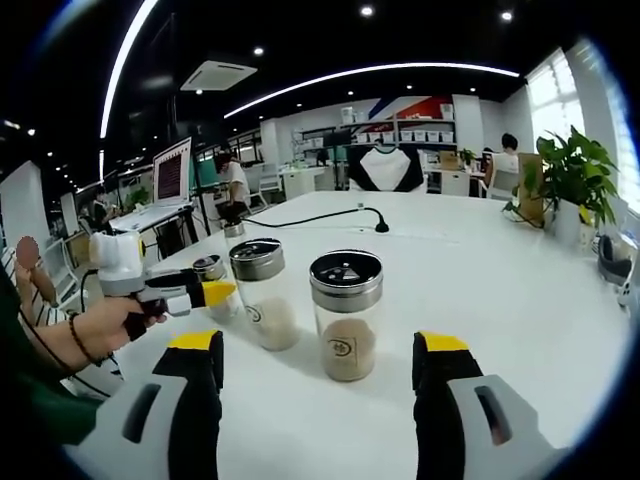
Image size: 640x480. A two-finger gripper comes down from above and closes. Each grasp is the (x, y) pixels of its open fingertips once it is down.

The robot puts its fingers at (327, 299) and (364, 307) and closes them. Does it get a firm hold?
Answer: No

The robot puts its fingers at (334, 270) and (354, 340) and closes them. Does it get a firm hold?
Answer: Yes

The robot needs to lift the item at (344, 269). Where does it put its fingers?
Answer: [[301, 299], [394, 294]]

